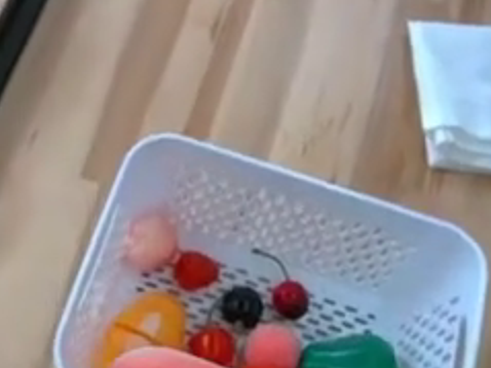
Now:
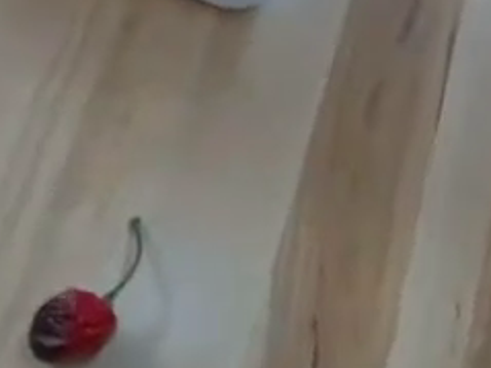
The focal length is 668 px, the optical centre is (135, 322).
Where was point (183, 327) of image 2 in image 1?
out of view
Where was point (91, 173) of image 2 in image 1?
out of view
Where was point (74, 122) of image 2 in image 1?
out of view
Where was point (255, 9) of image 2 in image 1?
out of view
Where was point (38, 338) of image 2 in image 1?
out of view
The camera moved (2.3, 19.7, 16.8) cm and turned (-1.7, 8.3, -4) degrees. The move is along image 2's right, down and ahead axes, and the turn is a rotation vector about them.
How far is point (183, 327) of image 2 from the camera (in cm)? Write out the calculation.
Match in image 1: out of view, so can't triangulate
Depth ≈ 19.3 cm
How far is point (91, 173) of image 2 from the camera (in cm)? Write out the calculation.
Match in image 1: out of view, so can't triangulate
Depth ≈ 20.0 cm
